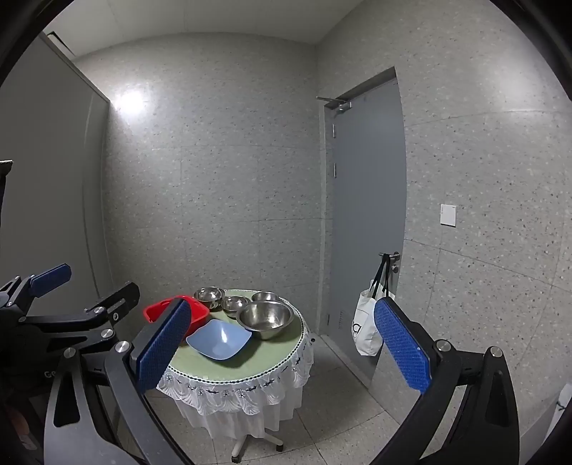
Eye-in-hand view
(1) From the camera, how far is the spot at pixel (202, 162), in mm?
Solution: ~1500 millimetres.
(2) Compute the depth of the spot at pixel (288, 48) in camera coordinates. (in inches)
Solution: ~58.0 inches.
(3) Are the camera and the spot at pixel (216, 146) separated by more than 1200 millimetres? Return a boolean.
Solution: True
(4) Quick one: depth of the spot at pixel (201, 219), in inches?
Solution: ~62.5 inches.
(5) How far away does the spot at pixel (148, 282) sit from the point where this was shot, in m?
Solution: ~1.529 metres.
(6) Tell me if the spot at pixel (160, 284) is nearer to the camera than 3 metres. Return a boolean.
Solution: True
